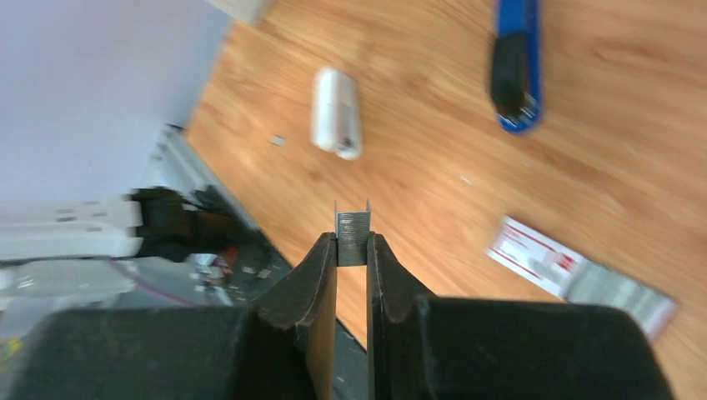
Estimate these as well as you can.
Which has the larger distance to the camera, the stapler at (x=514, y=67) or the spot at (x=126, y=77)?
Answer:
the spot at (x=126, y=77)
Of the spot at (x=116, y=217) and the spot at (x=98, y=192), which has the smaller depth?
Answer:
the spot at (x=116, y=217)
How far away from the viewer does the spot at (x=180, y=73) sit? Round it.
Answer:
about 68 centimetres
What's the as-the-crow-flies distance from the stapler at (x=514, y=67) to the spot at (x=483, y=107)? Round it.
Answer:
about 7 centimetres
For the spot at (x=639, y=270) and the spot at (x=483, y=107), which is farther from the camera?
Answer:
the spot at (x=483, y=107)
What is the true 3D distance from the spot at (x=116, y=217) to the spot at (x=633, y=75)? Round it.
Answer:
about 52 centimetres
